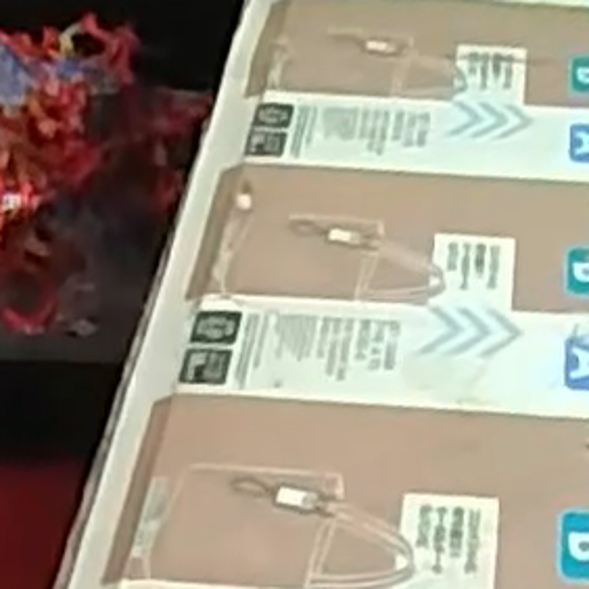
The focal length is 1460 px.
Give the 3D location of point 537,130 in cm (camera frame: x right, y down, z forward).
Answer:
(7.8, -5.3, 46.1)

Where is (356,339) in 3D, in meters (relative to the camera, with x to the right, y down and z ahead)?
(0.017, 0.012, 0.398)

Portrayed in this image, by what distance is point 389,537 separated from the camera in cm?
35.0

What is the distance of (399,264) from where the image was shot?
0.417 metres

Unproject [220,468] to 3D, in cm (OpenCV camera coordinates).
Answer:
(-1.8, 4.3, 36.9)

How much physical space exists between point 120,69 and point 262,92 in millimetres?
365

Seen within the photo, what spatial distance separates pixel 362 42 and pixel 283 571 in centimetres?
21.5

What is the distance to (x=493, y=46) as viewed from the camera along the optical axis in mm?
489

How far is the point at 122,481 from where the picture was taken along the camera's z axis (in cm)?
37.7

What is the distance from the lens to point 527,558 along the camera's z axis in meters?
0.344

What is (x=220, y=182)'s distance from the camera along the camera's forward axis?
1.497ft

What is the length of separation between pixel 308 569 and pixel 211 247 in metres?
0.121

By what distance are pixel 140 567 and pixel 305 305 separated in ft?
0.302

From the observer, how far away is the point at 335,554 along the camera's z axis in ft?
1.143

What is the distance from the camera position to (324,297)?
1.344 ft

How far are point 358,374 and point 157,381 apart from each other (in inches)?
2.14

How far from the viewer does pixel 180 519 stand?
35.9cm
